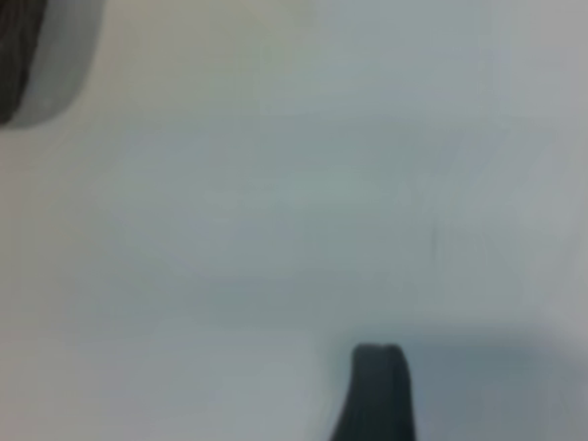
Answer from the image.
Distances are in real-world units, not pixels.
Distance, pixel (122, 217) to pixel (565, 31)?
Approximately 295mm.

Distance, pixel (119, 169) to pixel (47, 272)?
Approximately 69mm.

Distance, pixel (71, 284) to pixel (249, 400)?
Approximately 103mm.

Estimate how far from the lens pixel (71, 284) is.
The depth is 328mm.

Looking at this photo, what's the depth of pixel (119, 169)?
370mm, roughly.

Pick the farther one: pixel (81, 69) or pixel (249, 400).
The more distant is pixel (81, 69).

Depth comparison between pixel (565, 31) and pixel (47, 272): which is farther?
The farther one is pixel (565, 31).

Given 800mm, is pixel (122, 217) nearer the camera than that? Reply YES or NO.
YES

